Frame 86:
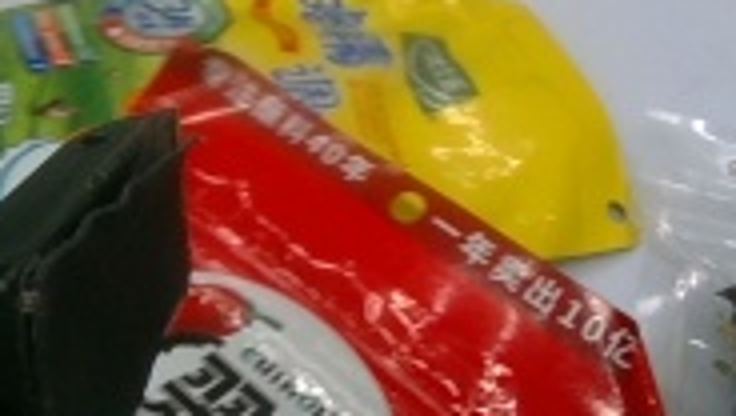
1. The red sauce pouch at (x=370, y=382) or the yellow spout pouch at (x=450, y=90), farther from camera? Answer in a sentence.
As for the red sauce pouch at (x=370, y=382) and the yellow spout pouch at (x=450, y=90), the farther away is the yellow spout pouch.
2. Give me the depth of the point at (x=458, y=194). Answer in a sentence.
In camera coordinates, the point at (x=458, y=194) has a depth of 24.5 cm.
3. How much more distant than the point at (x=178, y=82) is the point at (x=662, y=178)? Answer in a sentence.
From the viewpoint, the point at (x=662, y=178) is farther than the point at (x=178, y=82) by approximately 3.7 cm.
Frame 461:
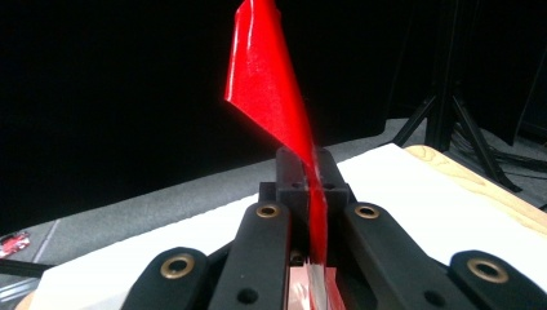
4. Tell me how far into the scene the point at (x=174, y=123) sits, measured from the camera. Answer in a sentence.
In camera coordinates, the point at (x=174, y=123) has a depth of 109.2 cm.
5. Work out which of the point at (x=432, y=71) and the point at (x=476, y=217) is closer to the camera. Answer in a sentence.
Between the point at (x=432, y=71) and the point at (x=476, y=217), the lens is nearest to the point at (x=476, y=217).
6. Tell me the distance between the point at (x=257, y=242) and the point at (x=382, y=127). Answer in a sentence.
Between the point at (x=257, y=242) and the point at (x=382, y=127), the distance is 142.9 cm.
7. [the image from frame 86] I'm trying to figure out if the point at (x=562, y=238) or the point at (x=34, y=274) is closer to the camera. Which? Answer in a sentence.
Measured from the camera, the closer of the point at (x=562, y=238) and the point at (x=34, y=274) is the point at (x=34, y=274).
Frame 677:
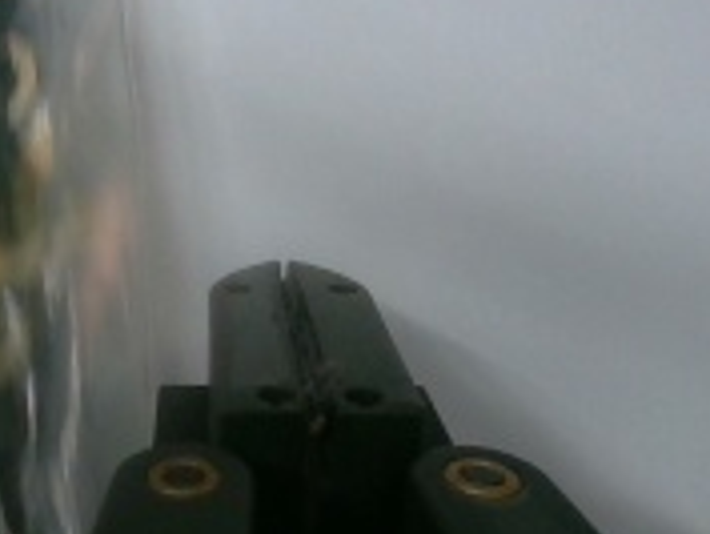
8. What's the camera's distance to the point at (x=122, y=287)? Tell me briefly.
The point at (x=122, y=287) sits 12.0 cm from the camera.
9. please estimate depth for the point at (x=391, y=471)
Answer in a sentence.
Along the camera's viewing axis, the point at (x=391, y=471) is 7.7 cm out.
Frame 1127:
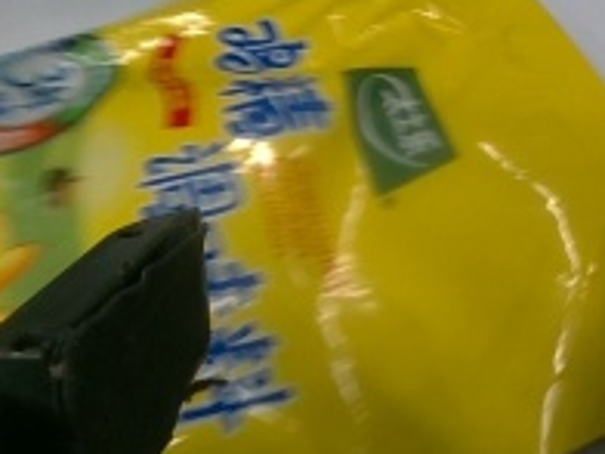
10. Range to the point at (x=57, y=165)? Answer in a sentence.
The picture puts the point at (x=57, y=165) at a depth of 15.2 cm.
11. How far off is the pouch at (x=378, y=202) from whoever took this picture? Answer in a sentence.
Looking through the camera, the pouch at (x=378, y=202) is about 13.5 cm away.
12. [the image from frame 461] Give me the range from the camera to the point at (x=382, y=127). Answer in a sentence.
Along the camera's viewing axis, the point at (x=382, y=127) is 137.5 cm out.
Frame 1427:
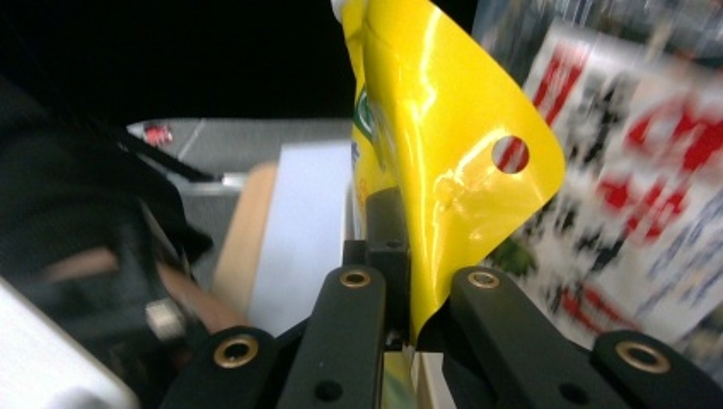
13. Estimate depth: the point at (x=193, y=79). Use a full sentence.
The distance from the camera to the point at (x=193, y=79) comes out to 121.0 cm.
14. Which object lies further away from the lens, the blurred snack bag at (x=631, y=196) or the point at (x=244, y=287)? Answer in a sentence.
In this photo, of the blurred snack bag at (x=631, y=196) and the point at (x=244, y=287), the more distant one is the point at (x=244, y=287).
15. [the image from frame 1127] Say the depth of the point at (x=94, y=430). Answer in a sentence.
In camera coordinates, the point at (x=94, y=430) has a depth of 6.9 cm.
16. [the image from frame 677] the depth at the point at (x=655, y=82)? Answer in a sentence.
The camera is separated from the point at (x=655, y=82) by 13.9 cm.
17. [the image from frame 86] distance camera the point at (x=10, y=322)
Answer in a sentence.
The distance from the camera to the point at (x=10, y=322) is 6.3 cm.
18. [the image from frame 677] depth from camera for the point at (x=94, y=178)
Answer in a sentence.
The range from the camera to the point at (x=94, y=178) is 12.7 cm.
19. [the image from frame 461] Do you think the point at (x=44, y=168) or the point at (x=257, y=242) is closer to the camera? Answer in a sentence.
When the point at (x=44, y=168) and the point at (x=257, y=242) are compared by distance to the camera, the closer is the point at (x=257, y=242).
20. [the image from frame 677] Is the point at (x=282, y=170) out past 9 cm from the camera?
yes
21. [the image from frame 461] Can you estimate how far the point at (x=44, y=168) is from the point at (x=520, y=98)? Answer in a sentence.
The point at (x=520, y=98) and the point at (x=44, y=168) sit about 181.1 cm from each other.
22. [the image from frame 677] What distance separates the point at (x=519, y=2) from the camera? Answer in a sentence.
From where the picture was taken, the point at (x=519, y=2) is about 14.5 cm away.
